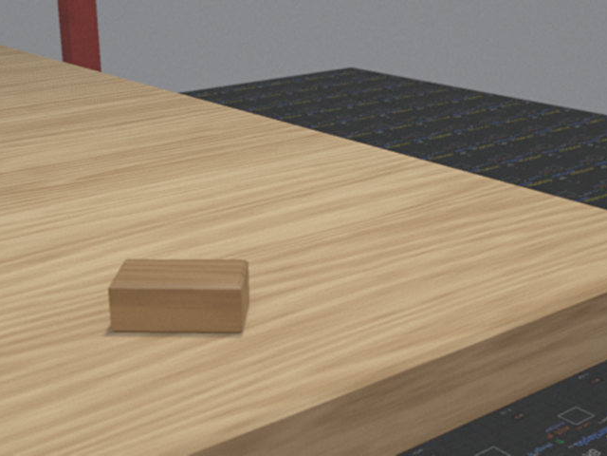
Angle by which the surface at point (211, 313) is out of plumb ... 0°
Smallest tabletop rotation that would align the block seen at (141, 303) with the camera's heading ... 88°
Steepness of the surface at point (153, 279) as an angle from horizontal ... 1°
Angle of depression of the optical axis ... 19°
